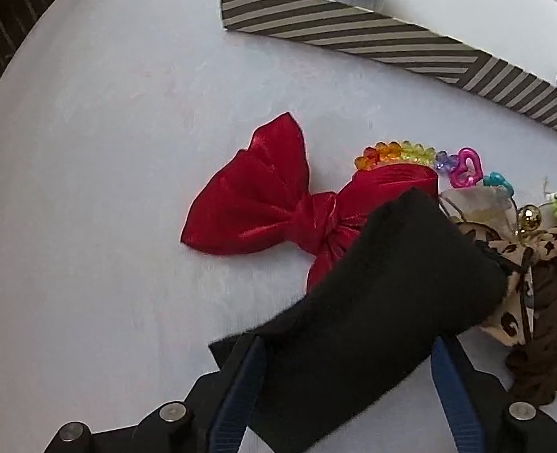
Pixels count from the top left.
What's the depth of the spot at pixel (205, 65) in this frame? Roughly 7.3 inches from the viewpoint.
How much distance separates the camera from the spot at pixel (182, 348)? Approximately 5.6 inches.
Between the spot at pixel (182, 348) and the spot at pixel (469, 115), how far is it? About 7.8 inches apart.
